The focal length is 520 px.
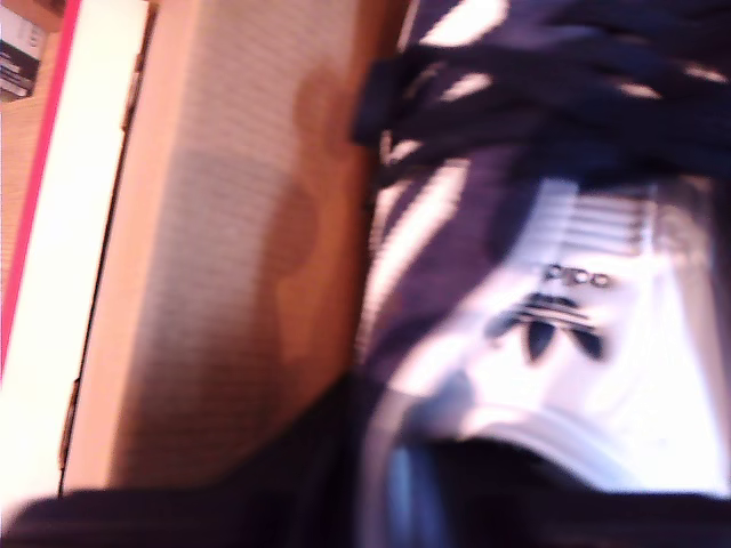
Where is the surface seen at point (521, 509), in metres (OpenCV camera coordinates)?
(0.016, 0.025, 0.056)

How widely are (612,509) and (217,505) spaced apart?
0.042 m

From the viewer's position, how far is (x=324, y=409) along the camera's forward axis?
0.349ft

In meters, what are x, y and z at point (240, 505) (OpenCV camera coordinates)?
(-0.014, 0.025, 0.056)

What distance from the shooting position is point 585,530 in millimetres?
53

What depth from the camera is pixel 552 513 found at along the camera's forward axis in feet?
0.178

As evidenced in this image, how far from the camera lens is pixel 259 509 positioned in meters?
0.056

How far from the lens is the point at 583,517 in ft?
0.177

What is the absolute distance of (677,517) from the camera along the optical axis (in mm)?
54

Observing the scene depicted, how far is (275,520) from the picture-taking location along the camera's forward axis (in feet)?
0.201

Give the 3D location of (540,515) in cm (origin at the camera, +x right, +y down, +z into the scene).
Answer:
(1.7, 2.5, 5.4)

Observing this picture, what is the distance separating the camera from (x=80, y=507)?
0.181 ft

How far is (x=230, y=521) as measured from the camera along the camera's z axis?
0.053m
